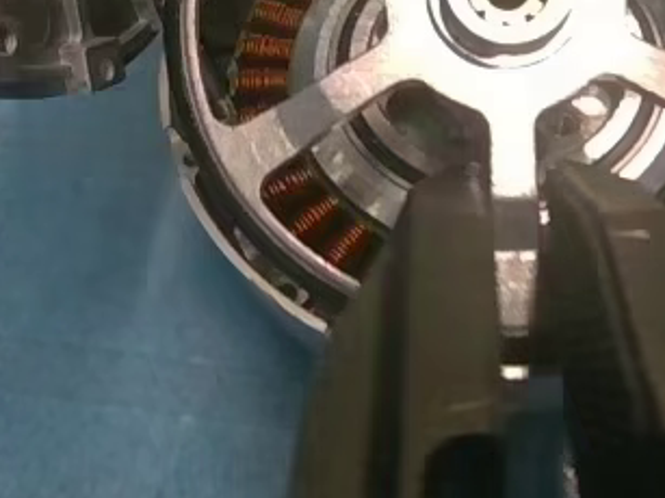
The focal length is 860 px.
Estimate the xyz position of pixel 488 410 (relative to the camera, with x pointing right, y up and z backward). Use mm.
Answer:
(11, -12, -62)

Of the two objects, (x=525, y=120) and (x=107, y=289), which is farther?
(x=107, y=289)

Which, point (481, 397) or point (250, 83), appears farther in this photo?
point (250, 83)

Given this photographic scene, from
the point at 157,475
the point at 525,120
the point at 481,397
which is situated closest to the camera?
the point at 481,397

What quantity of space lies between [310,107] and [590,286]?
44mm

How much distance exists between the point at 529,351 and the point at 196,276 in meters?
0.069

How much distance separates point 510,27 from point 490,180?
0.019 metres

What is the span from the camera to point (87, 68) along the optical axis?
10.1 cm

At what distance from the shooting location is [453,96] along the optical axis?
0.098m

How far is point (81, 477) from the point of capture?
0.134m

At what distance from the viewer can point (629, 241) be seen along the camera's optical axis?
7.4cm

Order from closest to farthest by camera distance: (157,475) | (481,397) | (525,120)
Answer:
1. (481,397)
2. (525,120)
3. (157,475)

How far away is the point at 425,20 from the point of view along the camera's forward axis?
0.100m

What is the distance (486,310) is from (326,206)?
0.042 m

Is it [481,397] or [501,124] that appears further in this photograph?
[501,124]

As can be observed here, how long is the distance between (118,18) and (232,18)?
0.048ft

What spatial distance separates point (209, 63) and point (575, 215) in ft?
0.173

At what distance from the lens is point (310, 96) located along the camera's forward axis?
0.340 feet

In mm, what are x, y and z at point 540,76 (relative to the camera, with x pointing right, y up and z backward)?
(24, 20, -96)

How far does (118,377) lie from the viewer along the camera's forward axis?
138mm

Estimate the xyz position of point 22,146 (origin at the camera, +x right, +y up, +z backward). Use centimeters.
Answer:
(-5.4, 1.9, -15.6)

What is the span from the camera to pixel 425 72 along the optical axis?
3.90 inches

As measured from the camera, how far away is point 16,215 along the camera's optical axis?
0.151 meters
